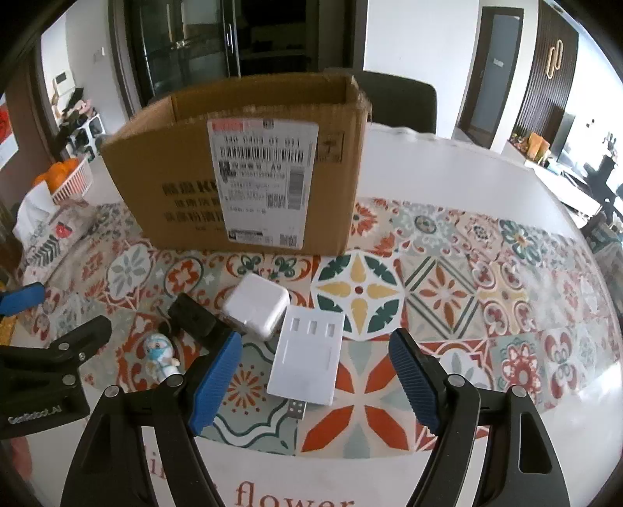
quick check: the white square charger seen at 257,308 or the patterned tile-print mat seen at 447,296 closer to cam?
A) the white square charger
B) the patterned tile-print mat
A
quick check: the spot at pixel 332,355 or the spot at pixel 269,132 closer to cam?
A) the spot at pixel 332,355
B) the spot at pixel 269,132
B
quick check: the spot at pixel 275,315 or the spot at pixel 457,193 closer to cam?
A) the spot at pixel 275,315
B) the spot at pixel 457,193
A
